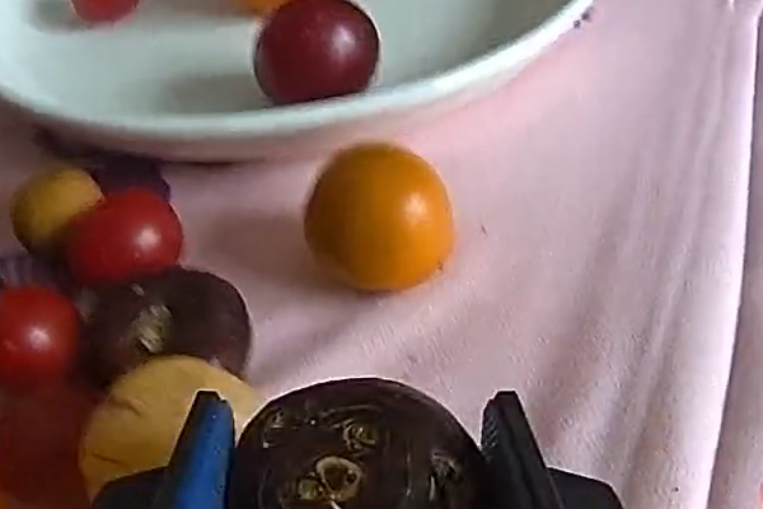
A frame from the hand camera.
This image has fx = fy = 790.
If a loop walks image rows from top to bottom, which of the large orange located at (379, 213) or the dark fruit located at (357, 489) does it hit last?
the dark fruit

Suppose one were moved onto the camera's line of sight to the other, both keeping their distances. Which of the dark fruit located at (357, 489) or the large orange located at (379, 213) would be blocked?
the large orange

In a re-render with exponential distance fog, which would show stronger contrast, the large orange located at (379, 213) or the dark fruit located at (357, 489)?
the dark fruit

